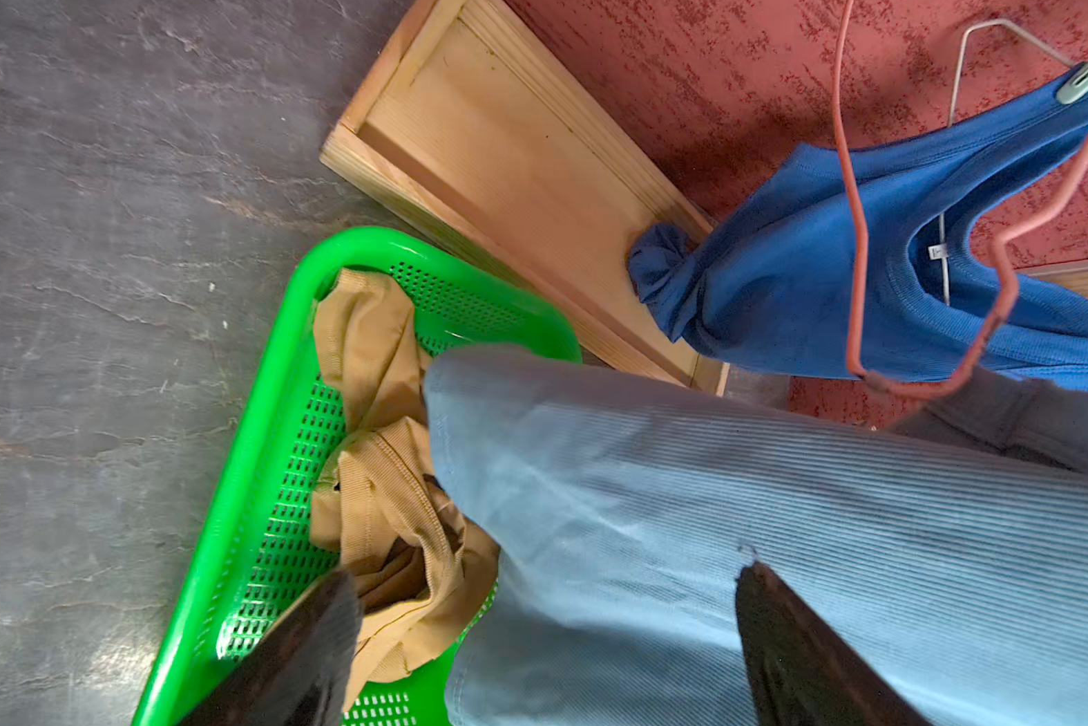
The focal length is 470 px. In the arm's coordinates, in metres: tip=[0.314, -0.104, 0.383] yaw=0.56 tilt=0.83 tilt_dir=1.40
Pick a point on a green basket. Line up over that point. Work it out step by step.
Green basket: pixel (256, 565)
Going straight down, the gripper lands at: (290, 437)
Error right in the picture ≈ -0.019 m
Error up in the picture ≈ -0.092 m
Picture right, in the arm's axes = (cos(yaw), sin(yaw)) = (cos(0.56), sin(0.56)) = (0.847, 0.531)
Picture up, in the arm's axes = (-sin(yaw), cos(yaw)) = (-0.531, 0.847)
Move = error right × picture right + error up × picture up = -0.019 × (0.847, 0.531) + (-0.092) × (-0.531, 0.847) = (0.033, -0.088) m
Goal = tip + move = (0.314, -0.104) + (0.033, -0.088) = (0.347, -0.192) m
Distance to move = √(0.033² + (-0.088)²) = 0.094 m
Lined up to begin with (within 0.02 m)? 0.094 ≥ 0.02, so no
